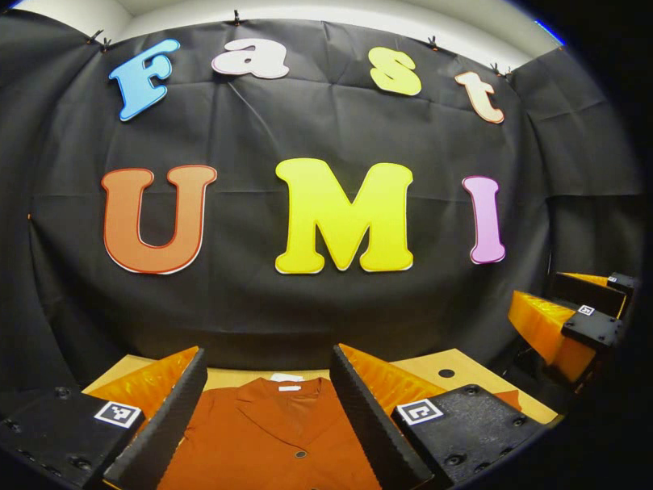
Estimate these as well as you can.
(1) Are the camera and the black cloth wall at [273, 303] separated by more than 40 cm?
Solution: Yep.
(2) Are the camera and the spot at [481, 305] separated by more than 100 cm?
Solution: Nope.
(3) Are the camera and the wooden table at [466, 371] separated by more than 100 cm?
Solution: Nope.
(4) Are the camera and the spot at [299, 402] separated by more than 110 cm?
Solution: Nope.
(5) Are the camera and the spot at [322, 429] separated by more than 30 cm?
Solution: Yep.
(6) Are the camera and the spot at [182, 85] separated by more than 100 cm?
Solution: Nope.
